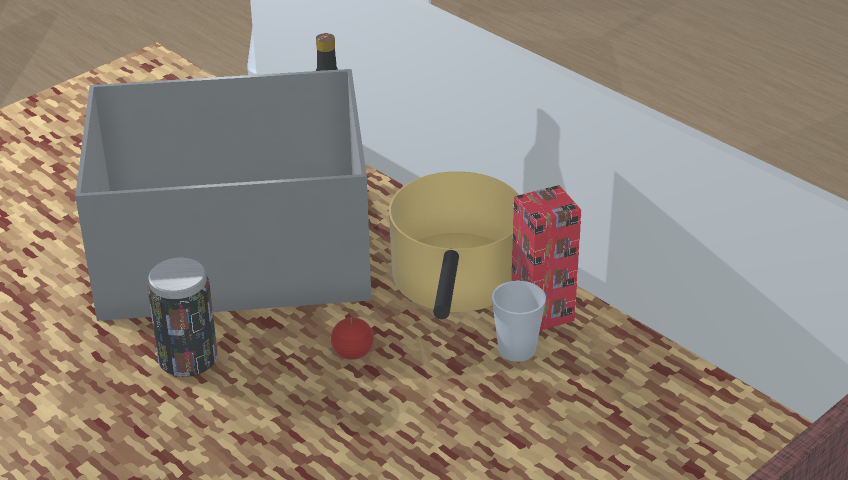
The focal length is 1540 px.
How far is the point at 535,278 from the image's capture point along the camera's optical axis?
2.145 m

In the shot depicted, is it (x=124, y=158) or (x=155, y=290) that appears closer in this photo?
(x=155, y=290)

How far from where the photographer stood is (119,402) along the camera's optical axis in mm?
2092

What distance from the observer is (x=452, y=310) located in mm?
2242

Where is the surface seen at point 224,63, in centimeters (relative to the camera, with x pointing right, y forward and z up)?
(-58.7, 452.6, 51.9)

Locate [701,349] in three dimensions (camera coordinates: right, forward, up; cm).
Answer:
(45.2, 250.8, -17.9)

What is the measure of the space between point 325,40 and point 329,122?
13.0cm

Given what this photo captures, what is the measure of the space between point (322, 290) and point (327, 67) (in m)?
0.403

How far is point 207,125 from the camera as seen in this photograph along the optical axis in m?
2.402

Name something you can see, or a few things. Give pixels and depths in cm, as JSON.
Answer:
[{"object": "jar", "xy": [182, 317], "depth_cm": 206.4}, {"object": "pot", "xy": [456, 225], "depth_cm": 238.7}]

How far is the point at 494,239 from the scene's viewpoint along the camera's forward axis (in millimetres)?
2376

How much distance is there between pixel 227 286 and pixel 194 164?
0.978ft

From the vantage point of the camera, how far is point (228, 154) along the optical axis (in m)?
2.437

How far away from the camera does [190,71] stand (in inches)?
110.75

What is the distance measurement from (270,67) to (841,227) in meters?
1.323

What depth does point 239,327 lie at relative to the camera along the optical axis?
221.9 centimetres

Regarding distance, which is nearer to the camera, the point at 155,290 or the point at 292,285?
the point at 155,290

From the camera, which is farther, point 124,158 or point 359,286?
point 124,158
